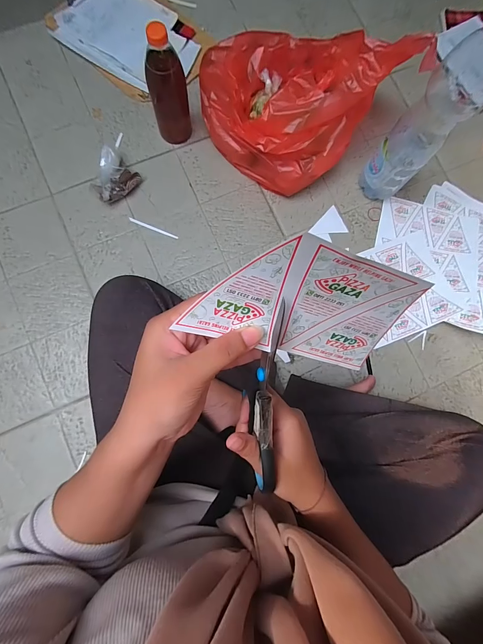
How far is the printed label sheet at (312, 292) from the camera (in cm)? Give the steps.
Endpoints: (172, 328), (431, 285)
True span ≈ 15.4 cm
Span in pixels = √((431 − 172)² + (328 − 285)²) = 263 px
Focal length ≈ 300 px
Distance = focal length × true span / span in pixels = 300 × 15.4 / 263 = 17.6 cm
